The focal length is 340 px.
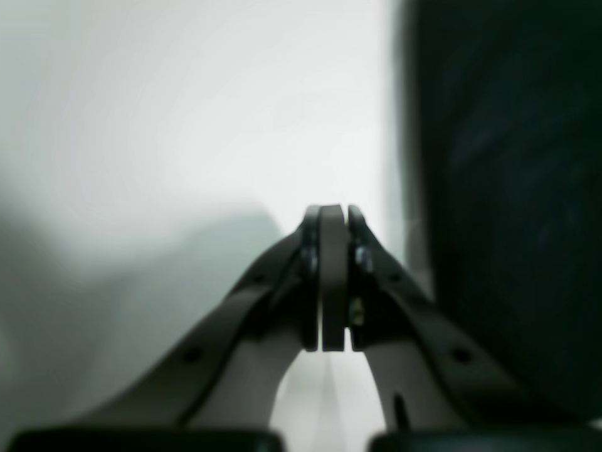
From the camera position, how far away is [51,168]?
161mm

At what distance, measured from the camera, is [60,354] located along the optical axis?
6.10 inches

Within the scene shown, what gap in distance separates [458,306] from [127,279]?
148 mm

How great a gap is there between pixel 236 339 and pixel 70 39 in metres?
0.179

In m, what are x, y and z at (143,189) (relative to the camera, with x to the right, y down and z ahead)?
(-0.069, -0.016, 0.157)

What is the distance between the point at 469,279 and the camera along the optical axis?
0.490 ft

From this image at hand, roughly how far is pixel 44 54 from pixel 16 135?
1.61 inches

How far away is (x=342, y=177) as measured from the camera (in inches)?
5.98

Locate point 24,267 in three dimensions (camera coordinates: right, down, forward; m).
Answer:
(-0.121, 0.018, 0.159)

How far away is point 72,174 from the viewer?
160mm

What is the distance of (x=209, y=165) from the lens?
0.511 feet

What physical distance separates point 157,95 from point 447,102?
0.133 m

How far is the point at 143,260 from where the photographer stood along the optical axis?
0.155 m

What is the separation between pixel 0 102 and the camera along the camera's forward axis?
6.60 inches

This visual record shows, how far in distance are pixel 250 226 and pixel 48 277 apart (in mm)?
91

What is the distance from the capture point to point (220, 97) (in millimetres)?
157

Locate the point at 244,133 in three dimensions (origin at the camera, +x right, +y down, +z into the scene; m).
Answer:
(-0.025, -0.041, 0.155)

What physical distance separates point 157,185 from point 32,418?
0.372 feet
